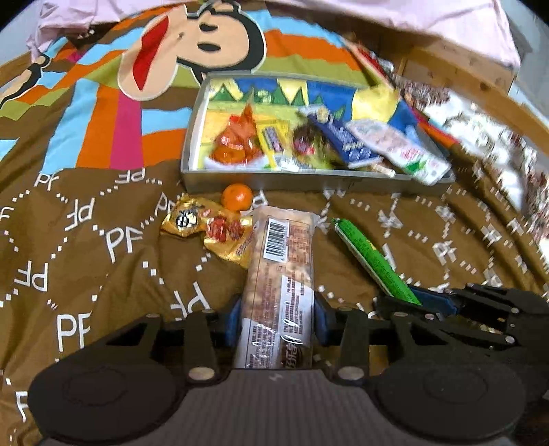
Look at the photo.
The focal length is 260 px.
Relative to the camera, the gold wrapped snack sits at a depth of 212mm.
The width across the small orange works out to 32mm.
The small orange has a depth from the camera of 247mm.
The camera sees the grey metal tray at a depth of 263mm.
